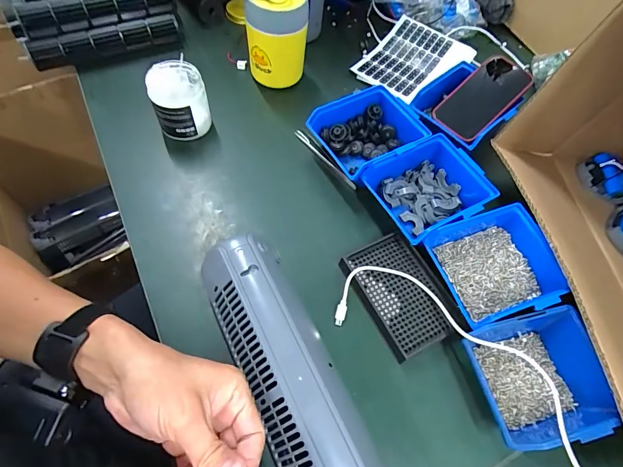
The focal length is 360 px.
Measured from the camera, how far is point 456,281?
43.5cm

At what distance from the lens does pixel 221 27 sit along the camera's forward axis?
0.697m

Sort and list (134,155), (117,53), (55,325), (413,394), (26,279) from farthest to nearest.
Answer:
1. (117,53)
2. (134,155)
3. (413,394)
4. (26,279)
5. (55,325)

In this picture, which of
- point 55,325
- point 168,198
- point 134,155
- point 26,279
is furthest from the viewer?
point 134,155

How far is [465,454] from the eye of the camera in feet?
1.179

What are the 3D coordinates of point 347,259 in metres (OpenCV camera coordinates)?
(0.043, 0.031, 0.435)

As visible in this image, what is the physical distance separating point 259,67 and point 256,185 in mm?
200

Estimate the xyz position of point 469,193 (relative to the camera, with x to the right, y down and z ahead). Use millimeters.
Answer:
(221, -56, 503)

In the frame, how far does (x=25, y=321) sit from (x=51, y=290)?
0.103 ft

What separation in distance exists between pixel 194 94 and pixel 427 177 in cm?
34.7

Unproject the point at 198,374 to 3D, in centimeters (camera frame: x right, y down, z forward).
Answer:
(-8.7, 10.8, 27.6)

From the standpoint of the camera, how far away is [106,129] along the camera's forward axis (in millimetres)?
564

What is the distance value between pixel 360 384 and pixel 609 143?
507 millimetres

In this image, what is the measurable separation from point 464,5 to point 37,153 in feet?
3.559

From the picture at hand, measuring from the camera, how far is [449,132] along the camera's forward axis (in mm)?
525

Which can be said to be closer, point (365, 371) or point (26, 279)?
point (26, 279)

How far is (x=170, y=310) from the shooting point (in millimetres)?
418

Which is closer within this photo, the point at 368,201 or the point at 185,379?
the point at 185,379

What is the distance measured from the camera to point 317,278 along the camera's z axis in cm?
45.4

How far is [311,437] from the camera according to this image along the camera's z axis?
11.26 inches

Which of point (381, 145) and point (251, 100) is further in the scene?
point (251, 100)

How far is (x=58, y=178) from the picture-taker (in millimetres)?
1028

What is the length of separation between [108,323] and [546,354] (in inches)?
17.89
